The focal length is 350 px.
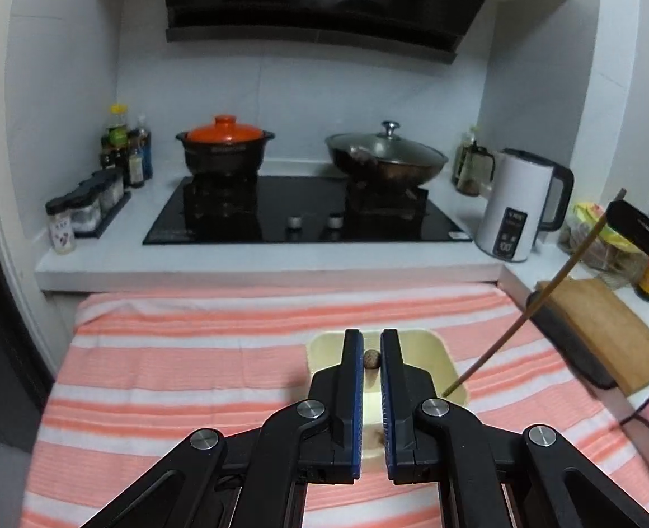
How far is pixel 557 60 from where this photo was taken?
67.8 centimetres

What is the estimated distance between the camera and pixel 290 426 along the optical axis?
7.3 centimetres

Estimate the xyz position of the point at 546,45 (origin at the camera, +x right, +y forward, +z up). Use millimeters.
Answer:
(626, 702, 642)

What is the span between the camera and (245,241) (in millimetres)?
697

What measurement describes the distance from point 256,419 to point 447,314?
0.402 meters

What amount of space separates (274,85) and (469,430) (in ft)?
3.602

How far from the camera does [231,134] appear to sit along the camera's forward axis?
2.446 ft

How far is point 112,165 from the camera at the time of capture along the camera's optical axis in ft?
2.723

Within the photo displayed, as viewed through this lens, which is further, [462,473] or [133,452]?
[133,452]

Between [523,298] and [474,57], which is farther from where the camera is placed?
[474,57]

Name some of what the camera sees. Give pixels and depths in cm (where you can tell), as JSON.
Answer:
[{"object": "lidded wok", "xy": [388, 159], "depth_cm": 74.5}, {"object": "black hob", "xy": [304, 212]}, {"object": "white kettle", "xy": [522, 212], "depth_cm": 65.3}, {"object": "orange-lidded pot", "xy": [226, 150], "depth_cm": 73.1}]

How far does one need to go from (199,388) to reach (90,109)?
0.803 meters

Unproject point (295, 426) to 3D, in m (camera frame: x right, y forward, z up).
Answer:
(-0.007, 0.073, -0.037)

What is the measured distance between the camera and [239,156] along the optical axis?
0.758 meters

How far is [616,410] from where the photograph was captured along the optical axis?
37.2cm

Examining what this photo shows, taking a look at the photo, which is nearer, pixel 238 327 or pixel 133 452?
pixel 133 452

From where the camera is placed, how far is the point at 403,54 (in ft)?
3.136

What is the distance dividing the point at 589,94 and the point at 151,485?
100.5 cm
